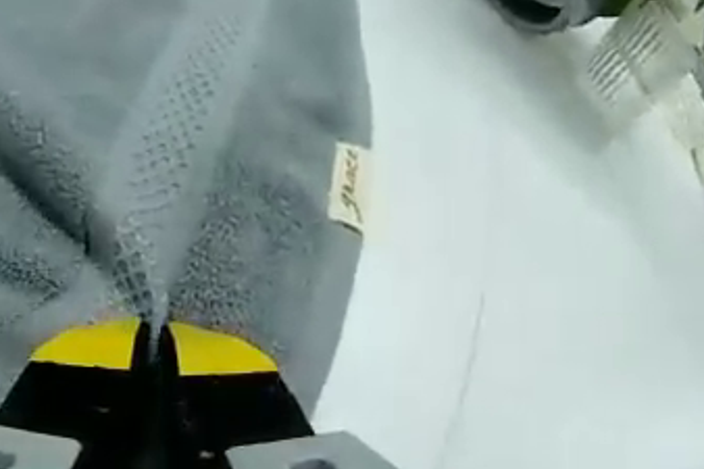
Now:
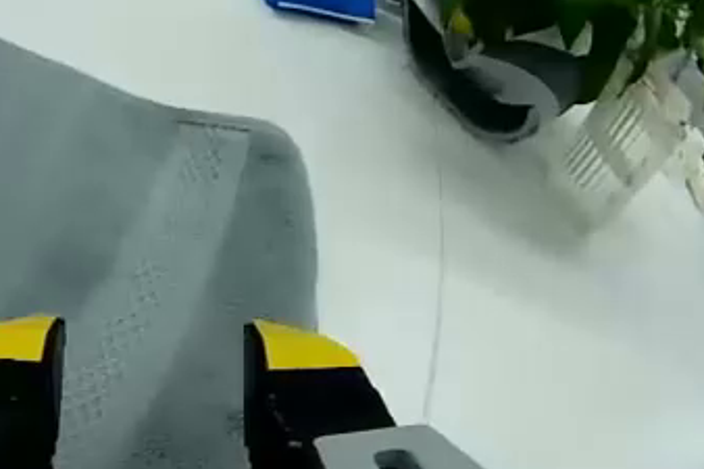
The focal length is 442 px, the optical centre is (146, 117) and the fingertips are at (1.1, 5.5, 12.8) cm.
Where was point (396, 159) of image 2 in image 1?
[441, 20]
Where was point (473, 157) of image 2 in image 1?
[509, 40]
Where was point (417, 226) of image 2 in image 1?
[458, 66]
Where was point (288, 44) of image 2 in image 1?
out of view
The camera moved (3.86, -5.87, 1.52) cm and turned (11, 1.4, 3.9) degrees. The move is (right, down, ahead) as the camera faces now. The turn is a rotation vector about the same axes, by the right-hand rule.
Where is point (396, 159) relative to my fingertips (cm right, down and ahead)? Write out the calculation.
Match in image 1: (441, 20)
Lens distortion: too large to triangulate
Depth ≈ 24.6 cm
Right of the camera ≈ 15.8 cm
Down from the camera ≈ 2.6 cm
From the fingertips = (right, down, depth) - fingertips = (15.8, 2.6, 24.6) - (1.1, 5.5, 12.8) = (14.7, -2.9, 11.8) cm
Would the fingertips close on that exact spot? no
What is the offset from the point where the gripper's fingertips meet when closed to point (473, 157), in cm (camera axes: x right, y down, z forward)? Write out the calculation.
Match in image 1: (509, 40)
Lens distortion: too large to triangulate
Depth ≈ 25.8 cm
Right of the camera ≈ 24.0 cm
Down from the camera ≈ 2.9 cm
From the fingertips = (right, down, depth) - fingertips = (24.0, 2.9, 25.8) - (1.1, 5.5, 12.8) = (22.9, -2.6, 13.0) cm
Would the fingertips close on that exact spot? no
